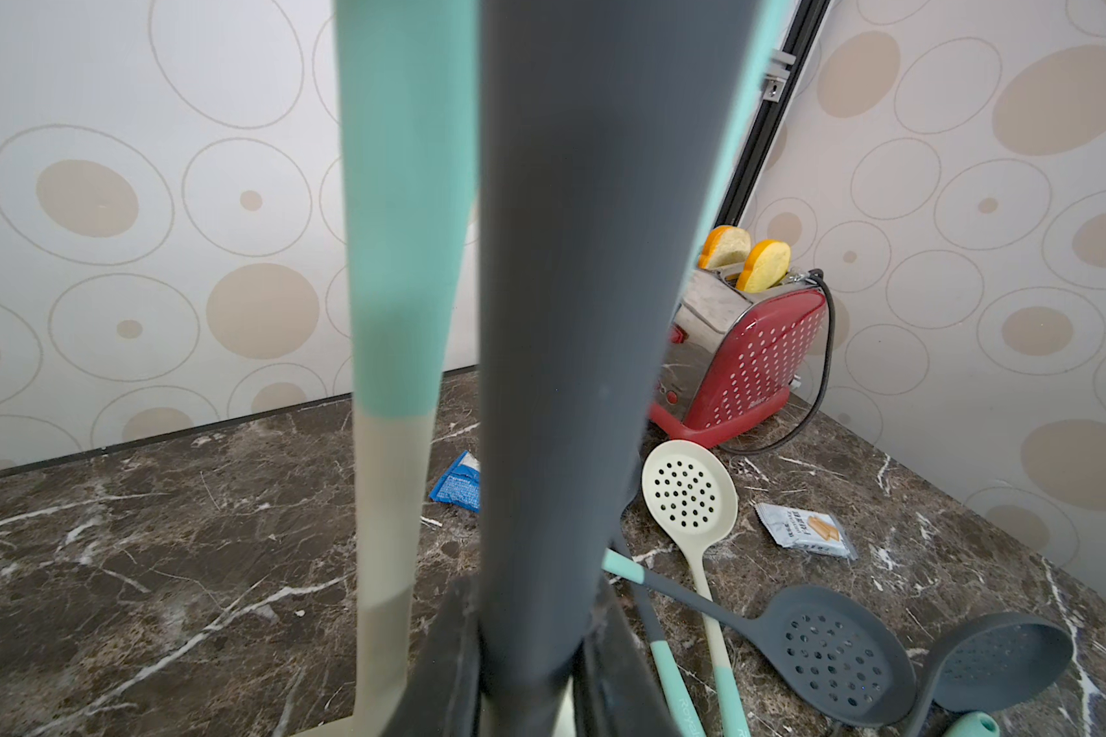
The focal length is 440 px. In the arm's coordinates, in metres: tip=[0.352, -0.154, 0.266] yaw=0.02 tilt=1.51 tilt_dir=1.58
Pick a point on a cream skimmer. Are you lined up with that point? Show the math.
Cream skimmer: at (687, 494)
Spot straight below the gripper: below the image
Gap right in the image ≈ 0.223 m
Gap up in the image ≈ 0.275 m
Image right, in the arm's axes = (cos(yaw), sin(yaw)) = (cos(0.02), sin(0.02)) = (1.000, 0.020)
Image up, in the arm's axes = (-sin(yaw), cos(yaw)) = (-0.020, 1.000)
Move = gap right × image right + gap up × image up = 0.223 × (1.000, 0.020) + 0.275 × (-0.020, 1.000) = (0.217, 0.279) m
Goal = tip + move = (0.352, -0.154) + (0.217, 0.279) = (0.569, 0.125) m
Distance to move = √(0.217² + 0.279²) = 0.353 m
Lined up (within 0.02 m)? 0.353 ≥ 0.02, so no
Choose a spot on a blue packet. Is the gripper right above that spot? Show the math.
Blue packet: at (457, 481)
Spot straight below the gripper: below the image
Gap right in the image ≈ -0.024 m
Gap up in the image ≈ 0.251 m
Image right, in the arm's axes = (cos(yaw), sin(yaw)) = (cos(0.02), sin(0.02)) = (1.000, 0.020)
Image up, in the arm's axes = (-sin(yaw), cos(yaw)) = (-0.020, 1.000)
Move = gap right × image right + gap up × image up = -0.024 × (1.000, 0.020) + 0.251 × (-0.020, 1.000) = (-0.029, 0.251) m
Goal = tip + move = (0.352, -0.154) + (-0.029, 0.251) = (0.323, 0.097) m
Distance to move = √((-0.029)² + 0.251²) = 0.253 m
Lined up (within 0.02 m)? 0.253 ≥ 0.02, so no
